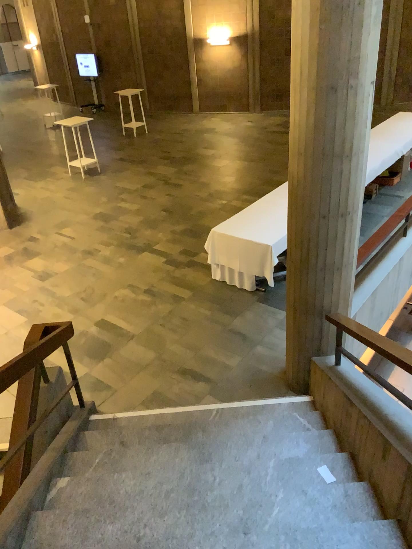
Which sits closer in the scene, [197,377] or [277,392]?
[277,392]

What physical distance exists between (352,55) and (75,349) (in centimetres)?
386

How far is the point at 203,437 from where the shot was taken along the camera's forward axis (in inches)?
132

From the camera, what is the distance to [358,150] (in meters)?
3.02

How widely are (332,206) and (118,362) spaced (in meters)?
2.79

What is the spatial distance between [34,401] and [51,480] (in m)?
0.52

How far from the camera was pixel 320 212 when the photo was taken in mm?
3236

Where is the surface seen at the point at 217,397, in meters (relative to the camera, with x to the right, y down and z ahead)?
(0.11, 1.17, 4.17)

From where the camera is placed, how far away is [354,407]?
111 inches

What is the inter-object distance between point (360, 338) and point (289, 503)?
102 cm

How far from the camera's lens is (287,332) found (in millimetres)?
3969

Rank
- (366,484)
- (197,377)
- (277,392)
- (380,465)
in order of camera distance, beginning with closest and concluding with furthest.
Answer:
(380,465), (366,484), (277,392), (197,377)

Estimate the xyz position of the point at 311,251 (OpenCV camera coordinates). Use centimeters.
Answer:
(79, -13, 339)

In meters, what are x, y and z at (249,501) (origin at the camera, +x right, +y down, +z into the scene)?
(0.24, 1.29, 2.53)

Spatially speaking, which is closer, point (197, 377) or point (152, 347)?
point (197, 377)

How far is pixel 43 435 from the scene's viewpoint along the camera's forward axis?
11.4 ft

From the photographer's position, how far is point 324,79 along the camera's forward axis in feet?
9.12

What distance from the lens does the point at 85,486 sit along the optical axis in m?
2.87

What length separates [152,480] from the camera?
2844mm

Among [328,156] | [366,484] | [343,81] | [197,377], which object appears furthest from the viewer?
[197,377]

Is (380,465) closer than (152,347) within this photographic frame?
Yes

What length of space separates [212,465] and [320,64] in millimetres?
2582

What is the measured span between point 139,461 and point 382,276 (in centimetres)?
308
